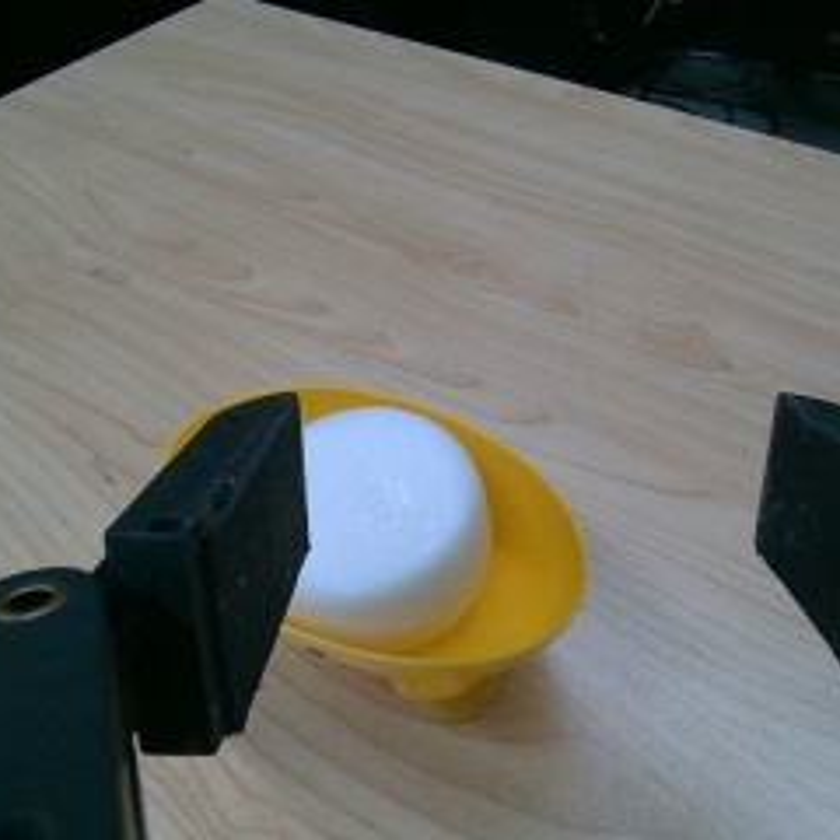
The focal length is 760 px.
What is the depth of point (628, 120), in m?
0.431
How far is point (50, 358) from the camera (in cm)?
33.4
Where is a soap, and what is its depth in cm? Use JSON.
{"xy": [397, 502], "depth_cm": 19.3}
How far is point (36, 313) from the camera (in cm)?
35.6
